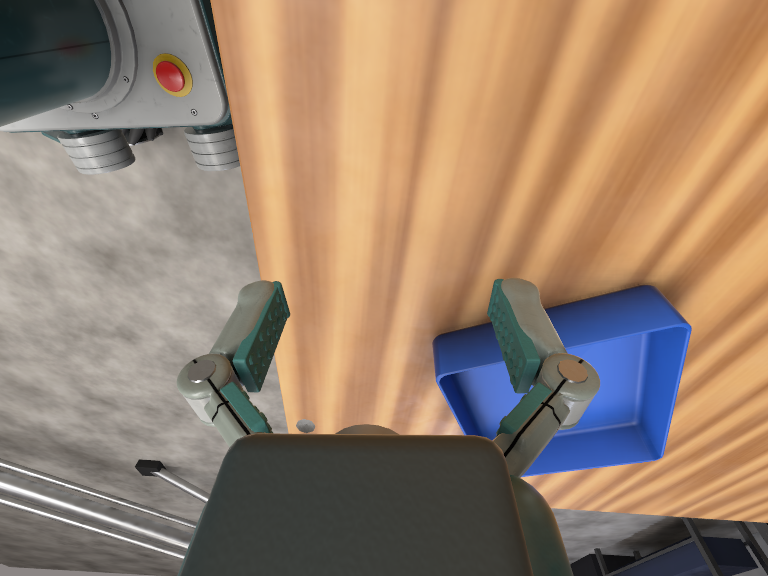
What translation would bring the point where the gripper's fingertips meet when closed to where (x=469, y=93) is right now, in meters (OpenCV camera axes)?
(0.045, -0.107, 0.066)

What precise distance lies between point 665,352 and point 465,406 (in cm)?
18.5

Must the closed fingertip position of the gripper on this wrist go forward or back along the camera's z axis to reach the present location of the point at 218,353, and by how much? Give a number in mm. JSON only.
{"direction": "back", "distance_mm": 26}

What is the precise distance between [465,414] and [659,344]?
183mm

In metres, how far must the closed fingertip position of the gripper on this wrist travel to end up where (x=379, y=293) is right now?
0.161

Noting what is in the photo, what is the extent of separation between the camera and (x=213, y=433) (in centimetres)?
202.4

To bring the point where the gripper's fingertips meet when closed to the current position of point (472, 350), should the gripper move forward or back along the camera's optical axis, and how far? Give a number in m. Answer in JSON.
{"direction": "forward", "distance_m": 0.160}

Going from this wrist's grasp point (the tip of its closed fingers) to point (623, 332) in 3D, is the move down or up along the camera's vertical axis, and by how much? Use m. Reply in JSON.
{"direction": "down", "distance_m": 0.029}

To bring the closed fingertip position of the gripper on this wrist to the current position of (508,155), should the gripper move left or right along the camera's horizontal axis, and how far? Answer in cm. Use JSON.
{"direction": "right", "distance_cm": 7.3}

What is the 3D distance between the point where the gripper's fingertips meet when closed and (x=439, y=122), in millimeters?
127

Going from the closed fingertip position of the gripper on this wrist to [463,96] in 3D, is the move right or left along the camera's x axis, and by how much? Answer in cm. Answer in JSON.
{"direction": "right", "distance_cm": 4.2}

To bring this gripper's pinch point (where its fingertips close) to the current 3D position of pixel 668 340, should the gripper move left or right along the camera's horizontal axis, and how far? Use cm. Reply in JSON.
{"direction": "right", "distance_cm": 21.7}

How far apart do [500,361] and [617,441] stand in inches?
9.35

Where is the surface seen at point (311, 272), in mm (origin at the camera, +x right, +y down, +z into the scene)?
(-56, -12, 269)

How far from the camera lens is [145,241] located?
116.1cm

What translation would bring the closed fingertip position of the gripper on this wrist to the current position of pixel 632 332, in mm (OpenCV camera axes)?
(171, 28, 119)

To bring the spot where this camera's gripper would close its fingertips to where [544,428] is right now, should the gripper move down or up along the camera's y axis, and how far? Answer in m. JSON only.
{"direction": "down", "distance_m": 0.028}

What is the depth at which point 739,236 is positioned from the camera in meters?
0.237

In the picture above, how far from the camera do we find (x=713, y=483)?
1.628ft

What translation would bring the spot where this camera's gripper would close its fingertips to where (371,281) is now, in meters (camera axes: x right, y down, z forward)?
(-0.011, -0.008, 0.153)
